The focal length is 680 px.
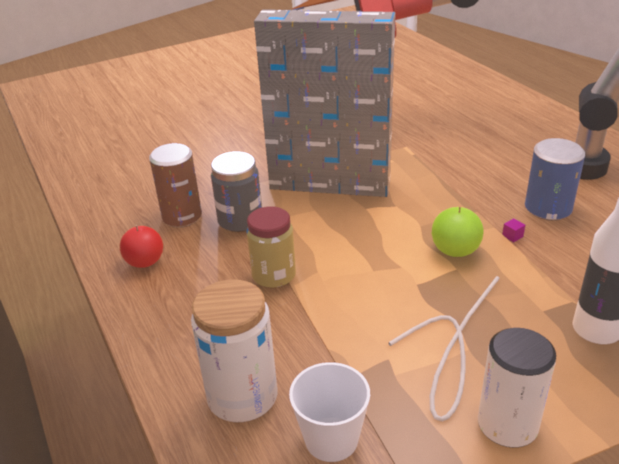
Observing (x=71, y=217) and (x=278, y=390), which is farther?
(x=71, y=217)

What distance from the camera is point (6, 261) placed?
95.21 inches

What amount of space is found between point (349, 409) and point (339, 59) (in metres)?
0.520

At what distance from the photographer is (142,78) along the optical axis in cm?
160.1

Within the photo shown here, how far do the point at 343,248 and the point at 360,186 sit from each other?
0.150m

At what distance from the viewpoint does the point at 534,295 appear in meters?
0.931

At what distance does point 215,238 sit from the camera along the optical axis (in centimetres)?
107.5

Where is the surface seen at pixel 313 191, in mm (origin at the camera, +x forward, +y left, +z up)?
(1163, -7, 69)

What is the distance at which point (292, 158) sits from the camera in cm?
113.3

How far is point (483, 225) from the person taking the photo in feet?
3.500

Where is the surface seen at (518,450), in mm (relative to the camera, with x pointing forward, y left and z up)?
(734, -225, -235)

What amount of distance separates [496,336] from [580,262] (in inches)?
13.89

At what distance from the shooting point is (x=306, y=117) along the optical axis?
42.60 inches

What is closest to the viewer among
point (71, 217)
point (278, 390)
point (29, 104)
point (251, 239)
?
point (278, 390)

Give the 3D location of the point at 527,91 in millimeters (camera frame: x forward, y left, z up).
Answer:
(1453, -464, 299)

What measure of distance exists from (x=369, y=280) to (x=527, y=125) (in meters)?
0.565

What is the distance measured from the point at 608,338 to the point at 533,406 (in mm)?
214

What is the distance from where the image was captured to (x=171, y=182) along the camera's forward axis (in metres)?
1.048

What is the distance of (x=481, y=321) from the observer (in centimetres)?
89.6

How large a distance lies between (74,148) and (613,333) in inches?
39.92

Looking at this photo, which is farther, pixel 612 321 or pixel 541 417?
pixel 612 321

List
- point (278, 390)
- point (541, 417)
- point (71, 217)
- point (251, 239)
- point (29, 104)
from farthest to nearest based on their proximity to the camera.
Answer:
point (29, 104) → point (71, 217) → point (251, 239) → point (278, 390) → point (541, 417)
